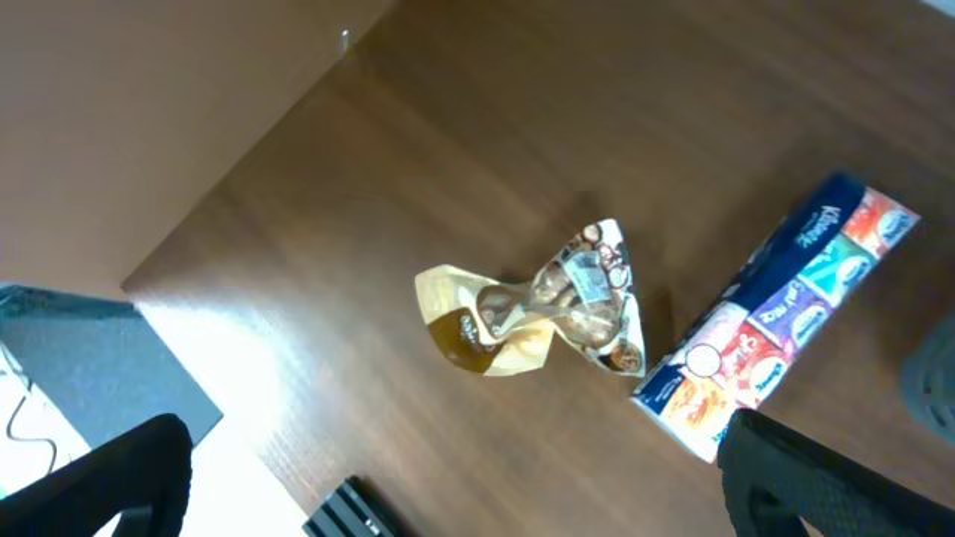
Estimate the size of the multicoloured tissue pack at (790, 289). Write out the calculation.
Actual span ≈ 26.6 cm
Opposite edges: (669, 430), (876, 191)
Span in the image = sqrt((876 - 669)^2 + (430 - 191)^2) = 316 px
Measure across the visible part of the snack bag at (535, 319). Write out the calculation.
Actual span ≈ 18.4 cm
Opposite edges: (436, 344), (635, 294)
Span in the image = sqrt((635 - 436)^2 + (344 - 294)^2) = 205 px
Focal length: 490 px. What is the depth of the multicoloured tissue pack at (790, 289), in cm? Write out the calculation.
Distance = focal length * actual span / span in the image = 490 * 26.6 / 316 = 41.2 cm
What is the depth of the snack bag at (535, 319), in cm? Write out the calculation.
Distance = focal length * actual span / span in the image = 490 * 18.4 / 205 = 44.0 cm
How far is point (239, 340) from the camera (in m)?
0.529
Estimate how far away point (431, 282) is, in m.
0.442
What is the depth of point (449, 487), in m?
0.462
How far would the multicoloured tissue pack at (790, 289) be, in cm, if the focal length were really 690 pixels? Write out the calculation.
Distance = focal length * actual span / span in the image = 690 * 26.6 / 316 = 58.1 cm
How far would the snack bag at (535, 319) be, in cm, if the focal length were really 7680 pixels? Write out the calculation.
Distance = focal length * actual span / span in the image = 7680 * 18.4 / 205 = 689.3 cm
